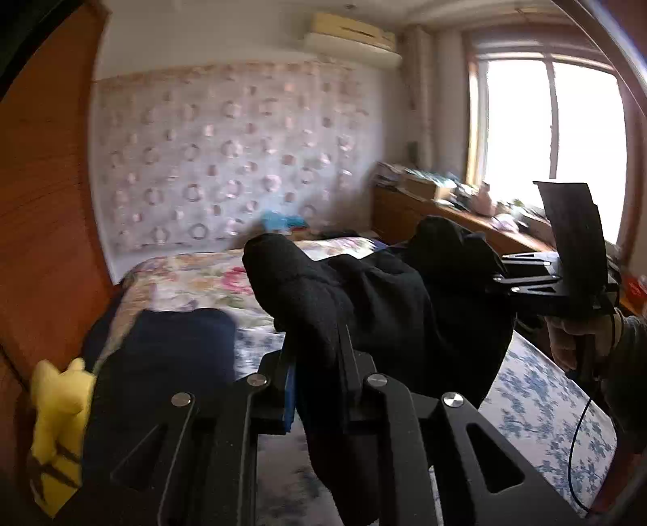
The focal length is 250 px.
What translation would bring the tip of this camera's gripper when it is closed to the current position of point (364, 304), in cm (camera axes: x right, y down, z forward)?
(2.5, -1.7, 0.3)

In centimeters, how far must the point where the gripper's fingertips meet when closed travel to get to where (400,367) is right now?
5.1

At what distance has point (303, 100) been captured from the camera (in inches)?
61.47

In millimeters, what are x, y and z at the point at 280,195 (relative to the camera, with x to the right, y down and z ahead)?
(-293, -588, 1845)

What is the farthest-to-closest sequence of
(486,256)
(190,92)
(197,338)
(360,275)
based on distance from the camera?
(190,92) > (197,338) > (486,256) > (360,275)

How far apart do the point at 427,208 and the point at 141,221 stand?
2051 mm

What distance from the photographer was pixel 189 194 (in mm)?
1565

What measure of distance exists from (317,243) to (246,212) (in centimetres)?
71.8

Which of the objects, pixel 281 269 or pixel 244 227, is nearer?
pixel 281 269

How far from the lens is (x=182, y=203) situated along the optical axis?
1572 millimetres

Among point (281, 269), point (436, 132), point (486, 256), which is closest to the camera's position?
point (281, 269)

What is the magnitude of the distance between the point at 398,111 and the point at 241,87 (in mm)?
1362

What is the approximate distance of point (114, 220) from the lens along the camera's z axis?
1.374 meters

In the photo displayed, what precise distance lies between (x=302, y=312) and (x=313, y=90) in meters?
2.012

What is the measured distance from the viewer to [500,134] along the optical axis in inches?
48.96

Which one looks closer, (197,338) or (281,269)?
(281,269)

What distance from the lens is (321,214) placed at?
2.033 meters

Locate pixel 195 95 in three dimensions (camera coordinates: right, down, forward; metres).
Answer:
(-0.848, -1.222, 1.253)

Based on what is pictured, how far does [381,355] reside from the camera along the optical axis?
0.129m

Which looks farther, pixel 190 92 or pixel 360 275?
pixel 190 92

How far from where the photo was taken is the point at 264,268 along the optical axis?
110 millimetres

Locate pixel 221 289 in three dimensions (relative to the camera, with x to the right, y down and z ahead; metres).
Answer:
(-0.392, 0.067, 0.961)

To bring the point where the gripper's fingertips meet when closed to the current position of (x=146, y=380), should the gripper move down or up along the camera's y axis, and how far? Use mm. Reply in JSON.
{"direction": "down", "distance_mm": 65}

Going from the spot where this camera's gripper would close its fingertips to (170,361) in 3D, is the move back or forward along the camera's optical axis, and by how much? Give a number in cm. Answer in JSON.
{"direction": "forward", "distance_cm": 6.3}

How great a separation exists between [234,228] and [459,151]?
6.039 ft

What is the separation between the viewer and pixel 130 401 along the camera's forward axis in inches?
6.23

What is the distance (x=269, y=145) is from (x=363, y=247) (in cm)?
102.4
